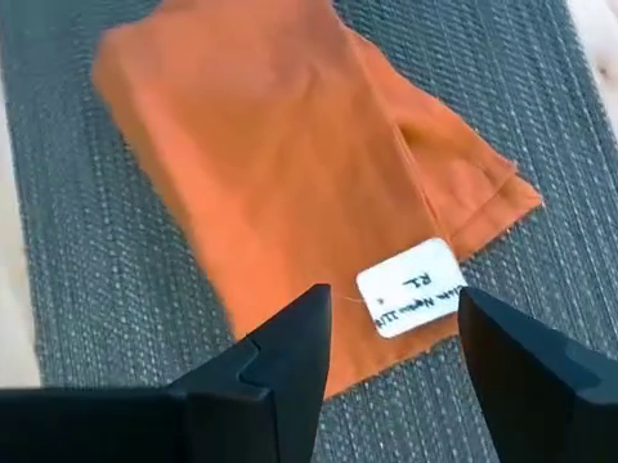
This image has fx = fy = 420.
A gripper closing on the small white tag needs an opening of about 0.05 m.
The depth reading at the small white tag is 0.22 m.
